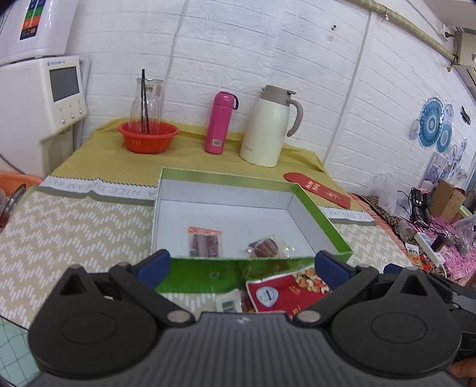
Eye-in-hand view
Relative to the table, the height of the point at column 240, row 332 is 18.3 cm.
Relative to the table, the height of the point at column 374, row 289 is 18.3 cm.
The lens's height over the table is 24.0 cm.
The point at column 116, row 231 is 0.0 cm above the table.
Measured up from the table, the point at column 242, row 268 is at 5.3 cm.
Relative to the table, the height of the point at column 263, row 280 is 3.2 cm.
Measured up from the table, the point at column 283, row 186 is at 5.8 cm.
